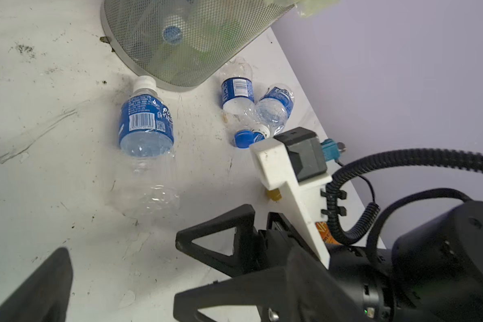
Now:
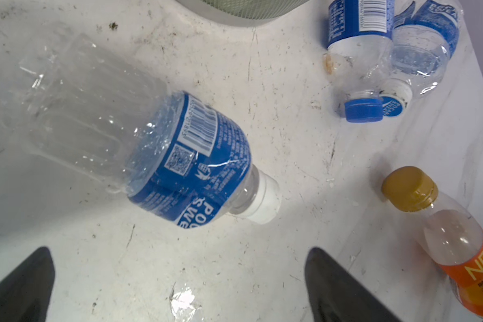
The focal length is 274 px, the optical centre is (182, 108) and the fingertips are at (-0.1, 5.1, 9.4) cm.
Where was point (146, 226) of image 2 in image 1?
[121, 182]
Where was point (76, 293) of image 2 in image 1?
[83, 209]
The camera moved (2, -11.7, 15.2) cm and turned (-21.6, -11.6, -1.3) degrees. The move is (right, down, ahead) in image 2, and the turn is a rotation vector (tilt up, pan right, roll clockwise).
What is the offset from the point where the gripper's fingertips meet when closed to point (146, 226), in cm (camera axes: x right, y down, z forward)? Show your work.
Same point in image 1: (121, 182)
Lens distortion: small
Without the rotation = (121, 182) rotated by (21.6, 11.6, 1.3) degrees = (179, 75)
Shift in y = 75 - 226 = -151 px
Pixels from centre = 75 - 108 = -33 px
Depth = (focal length · move down - pixels from centre · move ahead) / shift = (274 · (-11.7) - (-33) · 15.2) / (-151) = (-3205.8 - (-501.6)) / (-151) = -2704.2 / (-151) = 17.9 cm
Right of the camera ≈ -2.3 cm
Down from the camera ≈ 7.2 cm
Offset = (right, down, depth) - fingertips = (-2.3, 7.2, 17.9) - (-0.1, 5.1, 9.4) = (-2.2, 2.1, 8.5) cm
Between the fingers? no
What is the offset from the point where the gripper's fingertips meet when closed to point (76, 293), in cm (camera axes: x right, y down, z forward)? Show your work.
Same point in image 1: (83, 209)
Lens distortion: small
Without the rotation = (83, 209) rotated by (21.6, 11.6, 1.3) degrees = (146, 98)
Shift in y = 98 - 293 = -195 px
Pixels from centre = 98 - 108 = -10 px
Depth = (focal length · move down - pixels from centre · move ahead) / shift = (274 · (-11.7) - (-10) · 15.2) / (-195) = (-3205.8 - (-152)) / (-195) = -3053.8 / (-195) = 15.7 cm
Right of the camera ≈ -6.0 cm
Down from the camera ≈ 10.0 cm
Offset = (right, down, depth) - fingertips = (-6.0, 10.0, 15.7) - (-0.1, 5.1, 9.4) = (-5.9, 4.9, 6.3) cm
Between the fingers? no
